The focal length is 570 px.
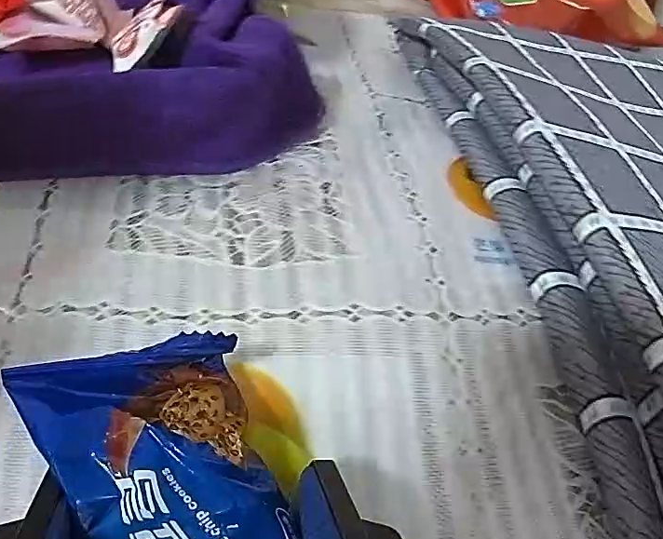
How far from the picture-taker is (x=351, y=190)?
196 mm

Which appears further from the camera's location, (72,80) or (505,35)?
(505,35)

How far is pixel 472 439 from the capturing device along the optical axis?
0.452 ft

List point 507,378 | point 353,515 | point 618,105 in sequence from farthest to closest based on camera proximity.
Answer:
1. point 618,105
2. point 507,378
3. point 353,515

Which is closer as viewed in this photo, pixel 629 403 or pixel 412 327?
pixel 629 403

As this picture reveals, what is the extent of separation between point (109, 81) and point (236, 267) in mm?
73

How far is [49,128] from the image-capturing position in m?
0.170

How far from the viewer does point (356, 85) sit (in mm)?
252

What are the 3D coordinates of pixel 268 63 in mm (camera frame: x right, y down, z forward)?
(-18, -68, 182)

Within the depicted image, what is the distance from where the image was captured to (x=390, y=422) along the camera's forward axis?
0.138 meters

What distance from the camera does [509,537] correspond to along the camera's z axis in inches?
4.75

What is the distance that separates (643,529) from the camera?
0.113 metres

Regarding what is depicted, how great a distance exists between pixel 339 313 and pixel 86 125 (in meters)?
0.102

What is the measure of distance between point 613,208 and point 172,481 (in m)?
0.145

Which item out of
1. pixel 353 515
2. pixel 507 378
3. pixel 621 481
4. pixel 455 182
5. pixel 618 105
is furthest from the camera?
pixel 618 105

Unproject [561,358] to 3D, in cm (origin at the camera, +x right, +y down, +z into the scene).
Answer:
(6.7, 2.4, 15.5)

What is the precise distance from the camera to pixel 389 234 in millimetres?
184

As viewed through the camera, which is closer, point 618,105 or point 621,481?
point 621,481

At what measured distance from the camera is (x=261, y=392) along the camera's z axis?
0.138 metres

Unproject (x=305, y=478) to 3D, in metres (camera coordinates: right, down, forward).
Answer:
(-0.004, 0.040, 0.107)

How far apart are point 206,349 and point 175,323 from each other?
0.099 feet

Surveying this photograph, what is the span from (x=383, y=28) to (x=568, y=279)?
20.2 cm

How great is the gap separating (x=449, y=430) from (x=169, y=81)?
5.14 inches
